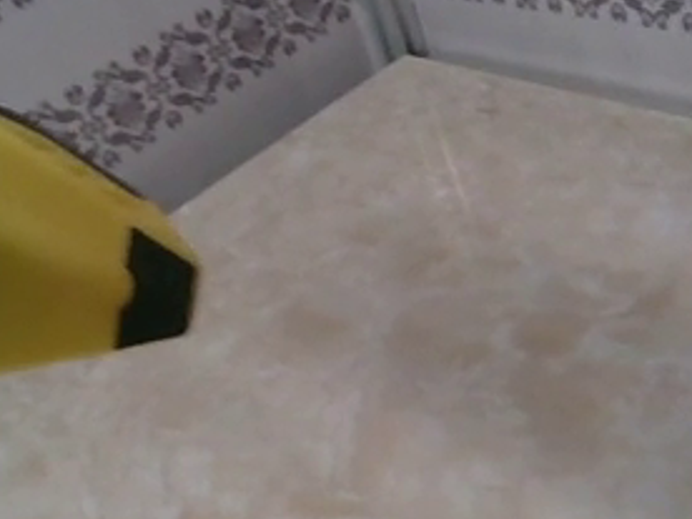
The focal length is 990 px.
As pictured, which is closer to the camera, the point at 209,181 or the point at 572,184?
the point at 572,184

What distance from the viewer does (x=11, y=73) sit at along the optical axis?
28.17 inches

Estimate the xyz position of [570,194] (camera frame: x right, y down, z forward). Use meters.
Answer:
(0.138, -0.040, 0.604)

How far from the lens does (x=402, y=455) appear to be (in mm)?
475

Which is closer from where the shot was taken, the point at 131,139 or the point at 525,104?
the point at 525,104

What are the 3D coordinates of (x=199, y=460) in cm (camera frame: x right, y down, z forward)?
(-7.7, 10.7, 52.2)

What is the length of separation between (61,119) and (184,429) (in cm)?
30.3

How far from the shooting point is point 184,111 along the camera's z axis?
2.629ft

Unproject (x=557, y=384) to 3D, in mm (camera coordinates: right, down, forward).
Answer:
(104, 62, 477)

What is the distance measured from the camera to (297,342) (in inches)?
22.72

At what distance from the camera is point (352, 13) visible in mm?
869

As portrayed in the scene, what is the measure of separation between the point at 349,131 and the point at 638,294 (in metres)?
0.320

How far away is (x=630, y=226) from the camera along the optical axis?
21.98 inches

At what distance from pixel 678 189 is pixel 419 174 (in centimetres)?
18.3

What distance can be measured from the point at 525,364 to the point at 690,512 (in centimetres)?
12.6

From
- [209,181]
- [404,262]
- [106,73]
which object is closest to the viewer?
[404,262]

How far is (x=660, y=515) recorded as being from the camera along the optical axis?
39.6cm

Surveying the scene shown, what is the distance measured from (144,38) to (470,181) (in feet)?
0.927

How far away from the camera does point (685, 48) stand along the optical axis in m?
0.650

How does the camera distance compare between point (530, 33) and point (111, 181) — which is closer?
point (111, 181)

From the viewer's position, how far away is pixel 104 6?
2.431 ft

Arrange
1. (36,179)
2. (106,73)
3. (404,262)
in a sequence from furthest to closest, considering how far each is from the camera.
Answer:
(106,73)
(404,262)
(36,179)

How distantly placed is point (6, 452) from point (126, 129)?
0.290 m
